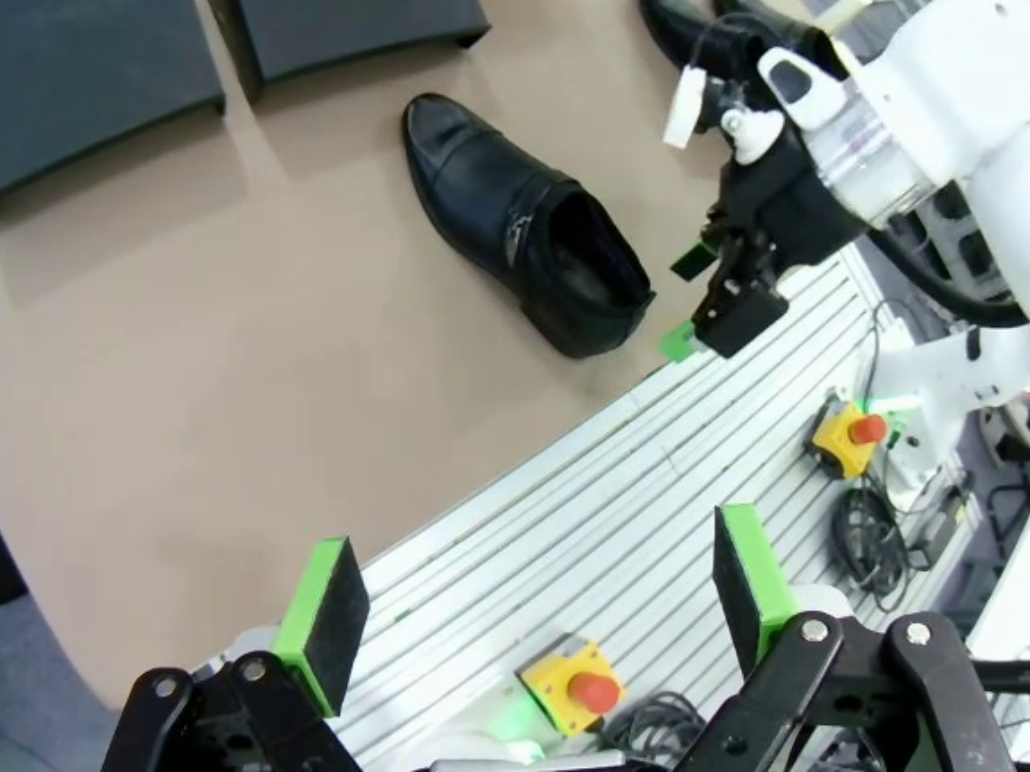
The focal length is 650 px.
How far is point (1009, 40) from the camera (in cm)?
26.3
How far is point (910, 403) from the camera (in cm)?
82.1
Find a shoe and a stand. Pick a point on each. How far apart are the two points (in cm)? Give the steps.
Shoe: at (525, 226), depth ≈ 48.4 cm
Stand: at (79, 45), depth ≈ 36.5 cm
Difference in the image plane ≈ 35.7 cm
Depth difference = 48.4 − 36.5 = 11.9 cm
Straight-line distance = √(difference in the image plane² + depth difference²) = √(35.7² + 11.9²) = 37.6 cm
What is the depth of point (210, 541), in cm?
41.2
